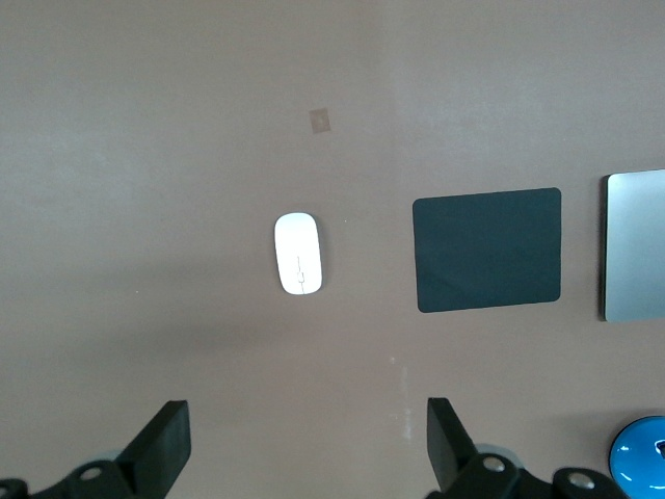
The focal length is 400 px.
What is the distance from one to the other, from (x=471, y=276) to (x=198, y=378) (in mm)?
418

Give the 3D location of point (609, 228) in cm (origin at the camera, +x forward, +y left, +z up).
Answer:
(55.3, -37.9, 3.6)

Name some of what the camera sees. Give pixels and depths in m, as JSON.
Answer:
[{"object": "mouse", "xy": [298, 255], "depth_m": 0.548}]

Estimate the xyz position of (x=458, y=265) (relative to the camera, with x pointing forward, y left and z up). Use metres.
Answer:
(0.562, -0.172, -0.016)

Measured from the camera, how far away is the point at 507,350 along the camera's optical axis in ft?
1.920

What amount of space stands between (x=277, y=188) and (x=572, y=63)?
16.51 inches

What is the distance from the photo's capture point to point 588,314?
578 mm

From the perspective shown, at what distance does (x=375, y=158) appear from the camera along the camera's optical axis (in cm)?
53.8

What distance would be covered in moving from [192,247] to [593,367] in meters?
0.607

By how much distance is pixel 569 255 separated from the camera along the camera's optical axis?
22.16 inches

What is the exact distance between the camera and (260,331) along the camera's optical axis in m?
0.575

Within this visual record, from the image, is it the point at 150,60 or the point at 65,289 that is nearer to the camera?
the point at 150,60

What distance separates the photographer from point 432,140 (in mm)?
535

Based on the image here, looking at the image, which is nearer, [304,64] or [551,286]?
[304,64]

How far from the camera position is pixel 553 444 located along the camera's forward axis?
61.2 cm

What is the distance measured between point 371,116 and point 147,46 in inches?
11.85

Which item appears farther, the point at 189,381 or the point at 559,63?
the point at 189,381

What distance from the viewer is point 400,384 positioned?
23.27 inches
